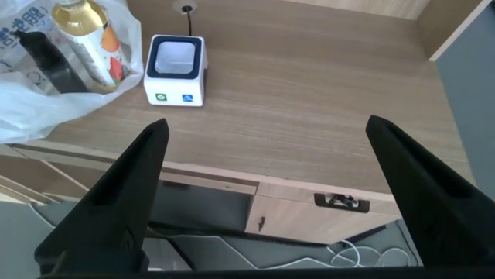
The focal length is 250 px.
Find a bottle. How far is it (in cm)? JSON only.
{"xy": [78, 15], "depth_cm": 34.6}
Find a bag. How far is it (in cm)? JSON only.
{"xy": [36, 108], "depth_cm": 37.7}
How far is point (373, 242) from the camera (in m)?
1.100
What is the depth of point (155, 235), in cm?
100.0
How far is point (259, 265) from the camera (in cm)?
104.0
